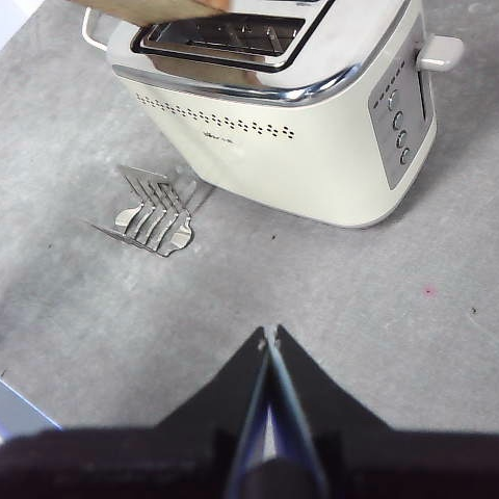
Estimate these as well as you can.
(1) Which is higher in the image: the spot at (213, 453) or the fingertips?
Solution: The fingertips.
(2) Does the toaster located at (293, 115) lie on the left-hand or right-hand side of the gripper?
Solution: Right.
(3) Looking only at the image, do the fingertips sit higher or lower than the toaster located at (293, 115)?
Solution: Lower.
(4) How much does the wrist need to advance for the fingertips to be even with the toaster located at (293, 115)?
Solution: 21.4 cm.
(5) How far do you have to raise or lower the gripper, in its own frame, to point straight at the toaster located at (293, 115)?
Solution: Up 4.2 cm.
